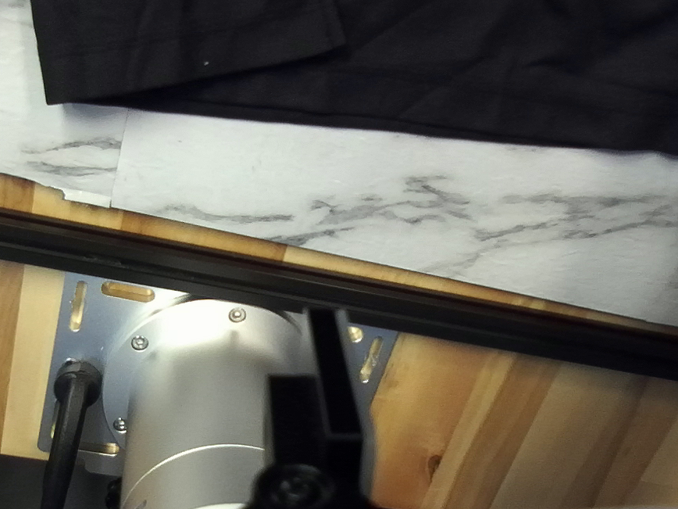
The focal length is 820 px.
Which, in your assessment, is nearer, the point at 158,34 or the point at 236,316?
the point at 158,34

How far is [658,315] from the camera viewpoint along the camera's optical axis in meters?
0.495

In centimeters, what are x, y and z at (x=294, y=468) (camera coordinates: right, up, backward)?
(-0.6, -2.8, -10.7)

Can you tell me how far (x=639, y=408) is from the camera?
1.752 feet

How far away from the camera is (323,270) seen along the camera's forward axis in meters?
0.448

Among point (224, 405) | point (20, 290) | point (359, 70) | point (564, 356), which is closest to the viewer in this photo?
point (224, 405)

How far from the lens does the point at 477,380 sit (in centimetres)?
50.1

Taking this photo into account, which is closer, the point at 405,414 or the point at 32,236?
the point at 32,236

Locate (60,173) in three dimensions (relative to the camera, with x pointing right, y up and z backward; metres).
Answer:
(-0.137, 0.040, -0.396)

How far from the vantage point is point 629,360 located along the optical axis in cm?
49.0

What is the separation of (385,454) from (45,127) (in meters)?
0.284

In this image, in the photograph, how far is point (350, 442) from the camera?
4.32 inches

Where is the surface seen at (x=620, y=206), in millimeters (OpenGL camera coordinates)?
(145, 24, -460)

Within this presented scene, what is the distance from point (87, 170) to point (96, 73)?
0.053 metres

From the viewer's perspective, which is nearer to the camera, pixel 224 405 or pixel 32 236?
pixel 224 405

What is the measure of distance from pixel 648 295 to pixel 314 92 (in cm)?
22.8

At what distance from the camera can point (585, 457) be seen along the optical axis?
0.544 metres

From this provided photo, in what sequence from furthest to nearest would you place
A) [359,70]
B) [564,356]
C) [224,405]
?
[564,356] > [359,70] > [224,405]

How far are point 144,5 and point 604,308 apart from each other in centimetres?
29.9

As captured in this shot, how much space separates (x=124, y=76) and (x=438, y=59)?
0.145m

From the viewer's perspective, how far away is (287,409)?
0.417 feet

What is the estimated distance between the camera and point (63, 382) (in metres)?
0.438

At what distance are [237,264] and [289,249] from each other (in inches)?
1.12
